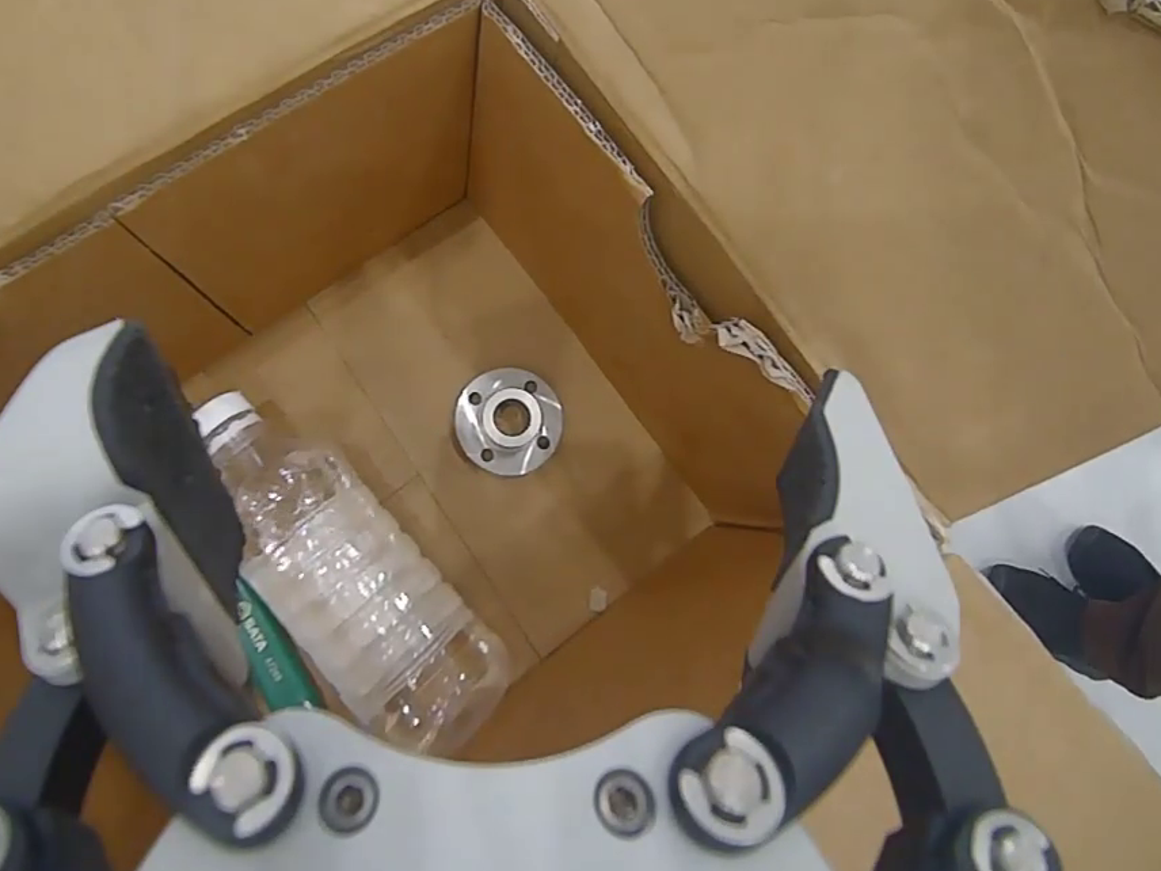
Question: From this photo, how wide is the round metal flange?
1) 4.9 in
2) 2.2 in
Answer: 2)

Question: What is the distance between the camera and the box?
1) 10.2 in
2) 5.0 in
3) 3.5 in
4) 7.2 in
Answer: 4)

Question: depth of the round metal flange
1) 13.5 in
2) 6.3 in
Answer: 1)

